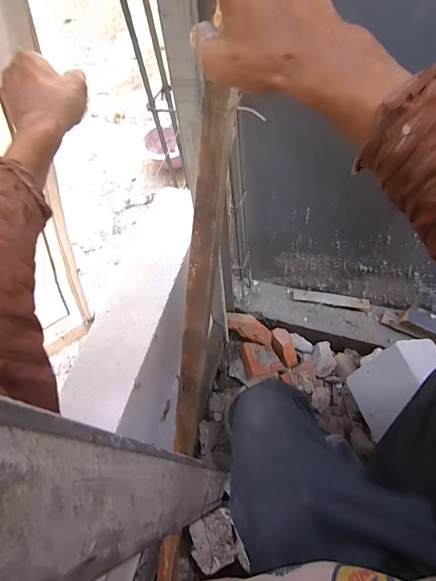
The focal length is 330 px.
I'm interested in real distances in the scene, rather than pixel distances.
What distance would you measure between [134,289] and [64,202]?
1.421 m

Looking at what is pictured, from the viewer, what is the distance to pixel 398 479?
0.562m

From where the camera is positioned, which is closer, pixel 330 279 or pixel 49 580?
pixel 49 580

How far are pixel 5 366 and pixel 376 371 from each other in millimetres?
748

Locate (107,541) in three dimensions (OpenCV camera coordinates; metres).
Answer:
(-0.068, 0.154, 0.205)

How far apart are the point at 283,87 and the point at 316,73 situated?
0.073ft

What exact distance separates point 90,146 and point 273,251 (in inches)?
65.82

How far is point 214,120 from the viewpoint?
0.376m

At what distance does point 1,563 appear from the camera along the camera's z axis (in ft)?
0.387

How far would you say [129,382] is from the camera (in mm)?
464

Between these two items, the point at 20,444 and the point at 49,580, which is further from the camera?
the point at 49,580

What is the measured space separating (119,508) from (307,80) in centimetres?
29.8

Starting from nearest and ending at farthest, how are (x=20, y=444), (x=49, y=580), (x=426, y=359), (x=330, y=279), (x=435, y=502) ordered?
(x=20, y=444) < (x=49, y=580) < (x=435, y=502) < (x=426, y=359) < (x=330, y=279)

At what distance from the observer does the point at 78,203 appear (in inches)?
67.89

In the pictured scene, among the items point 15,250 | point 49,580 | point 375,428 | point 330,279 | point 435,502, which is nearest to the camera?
point 49,580

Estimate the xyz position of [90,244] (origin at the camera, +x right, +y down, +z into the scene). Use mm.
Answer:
(-622, -222, 1629)

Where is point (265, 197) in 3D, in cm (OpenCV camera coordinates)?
(10.5, -20.7, 74.4)

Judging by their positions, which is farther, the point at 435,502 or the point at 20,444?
the point at 435,502

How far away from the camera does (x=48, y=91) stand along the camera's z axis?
1.088 feet

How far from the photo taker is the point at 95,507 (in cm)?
18.2

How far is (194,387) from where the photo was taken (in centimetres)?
50.7

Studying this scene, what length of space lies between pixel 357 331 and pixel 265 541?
2.024 feet

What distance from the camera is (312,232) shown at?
0.786 metres
